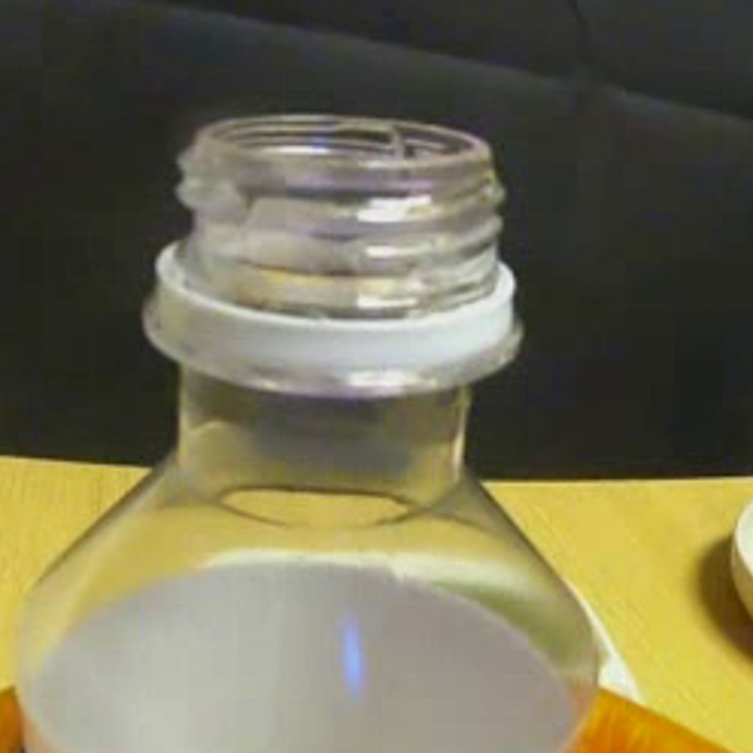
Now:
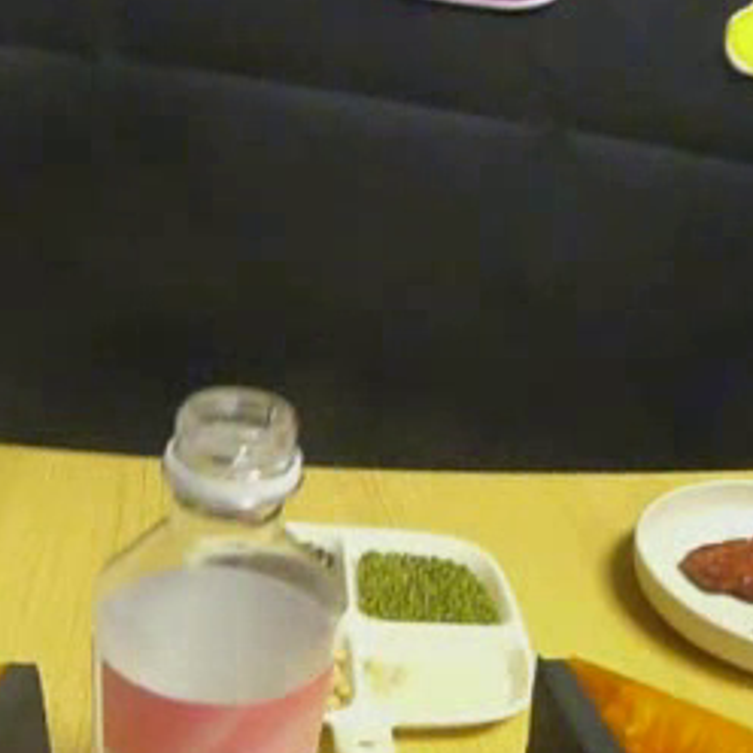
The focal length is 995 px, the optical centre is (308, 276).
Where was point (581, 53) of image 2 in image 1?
[621, 1]
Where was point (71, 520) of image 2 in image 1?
[32, 545]
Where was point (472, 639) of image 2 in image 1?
hidden
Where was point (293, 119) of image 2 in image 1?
[299, 66]
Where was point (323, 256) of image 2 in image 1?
hidden
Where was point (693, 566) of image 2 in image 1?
out of view
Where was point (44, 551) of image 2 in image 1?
out of view
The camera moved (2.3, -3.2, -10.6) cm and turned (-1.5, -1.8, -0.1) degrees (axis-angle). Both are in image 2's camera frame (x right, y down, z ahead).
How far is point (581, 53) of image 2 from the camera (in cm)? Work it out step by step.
In image 1: (621, 1)
Lens distortion: too large to triangulate
Depth: about 68.7 cm
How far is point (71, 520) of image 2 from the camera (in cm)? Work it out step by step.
In image 1: (32, 545)
Lens distortion: too large to triangulate
Depth: about 50.6 cm
